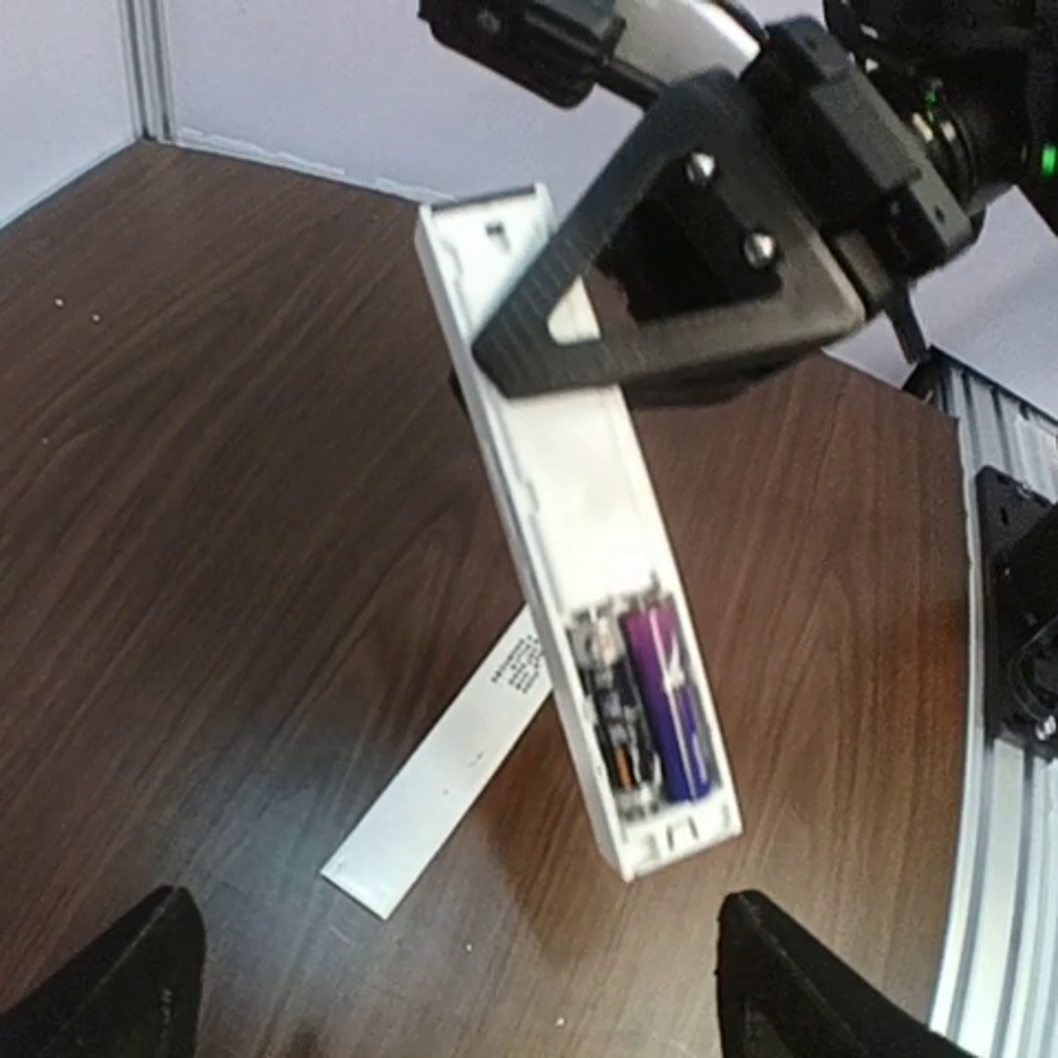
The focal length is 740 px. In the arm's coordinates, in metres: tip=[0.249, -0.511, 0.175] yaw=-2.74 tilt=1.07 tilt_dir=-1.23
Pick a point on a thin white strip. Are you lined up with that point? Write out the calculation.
Thin white strip: at (380, 860)
Going straight down, the gripper lands at: (410, 994)
Error right in the image ≈ -0.012 m
Error up in the image ≈ 0.049 m
Image right, in the arm's axes = (cos(yaw), sin(yaw)) = (cos(-2.74), sin(-2.74)) = (-0.920, -0.391)
Image up, in the arm's axes = (-sin(yaw), cos(yaw)) = (0.391, -0.920)
Move = error right * image right + error up * image up = -0.012 * (-0.920, -0.391) + 0.049 * (0.391, -0.920) = (0.030, -0.040) m
New position = tip + move = (0.249, -0.511) + (0.030, -0.040) = (0.279, -0.551) m
Distance to move = sqrt(0.030^2 + (-0.040)^2) = 0.050 m
Lined up (within 0.02 m)? 0.050 >= 0.02, so no
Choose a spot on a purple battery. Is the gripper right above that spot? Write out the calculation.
Purple battery: at (649, 629)
Going straight down, the gripper lands at: (410, 994)
Error right in the image ≈ 0.041 m
Error up in the image ≈ 0.062 m
Image right, in the arm's axes = (cos(yaw), sin(yaw)) = (cos(-2.74), sin(-2.74)) = (-0.920, -0.391)
Image up, in the arm's axes = (-sin(yaw), cos(yaw)) = (0.391, -0.920)
Move = error right * image right + error up * image up = 0.041 * (-0.920, -0.391) + 0.062 * (0.391, -0.920) = (-0.013, -0.073) m
New position = tip + move = (0.249, -0.511) + (-0.013, -0.073) = (0.236, -0.584) m
Distance to move = sqrt((-0.013)^2 + (-0.073)^2) = 0.074 m
Lined up (within 0.02 m)? 0.074 >= 0.02, so no
